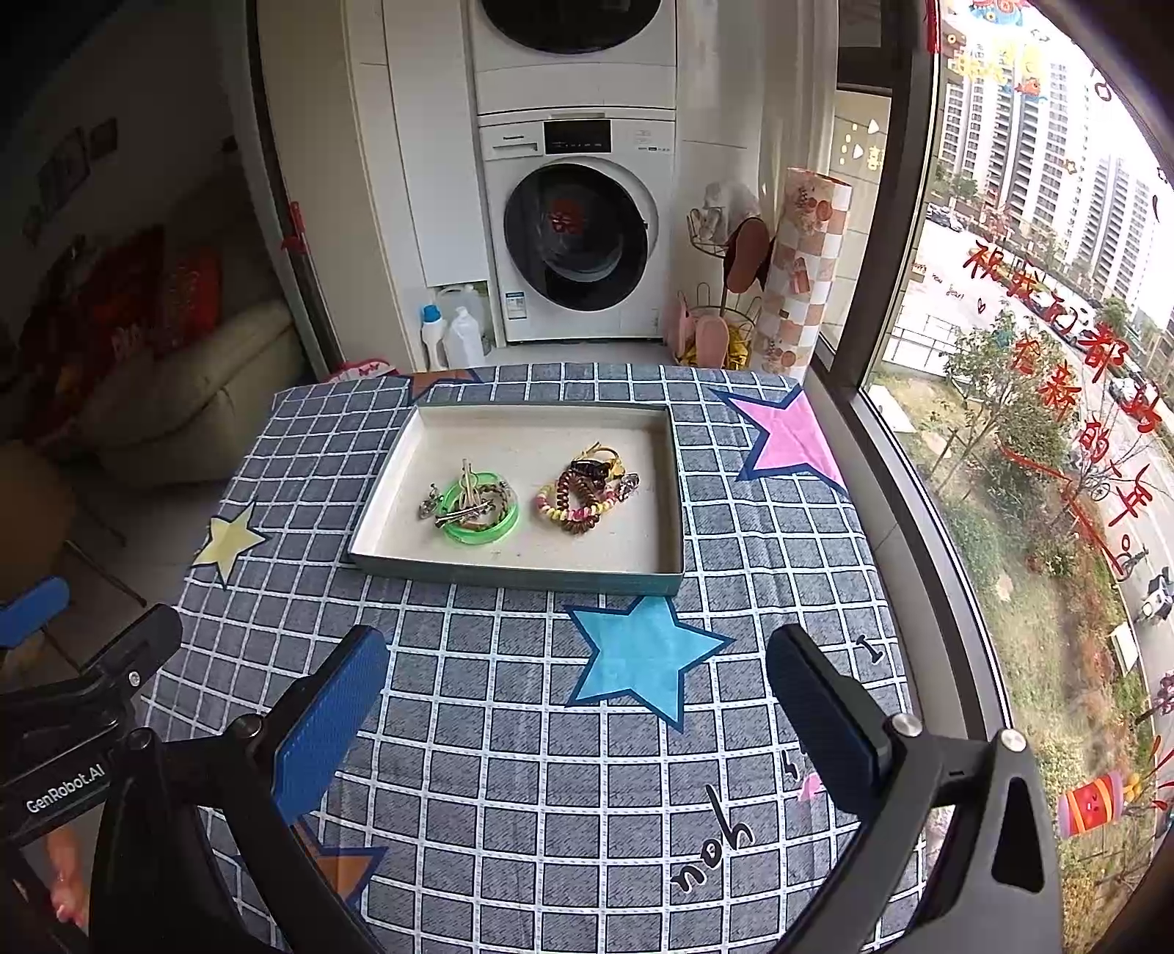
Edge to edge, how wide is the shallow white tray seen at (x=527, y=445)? Around 304 mm
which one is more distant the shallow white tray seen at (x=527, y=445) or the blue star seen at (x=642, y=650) The shallow white tray
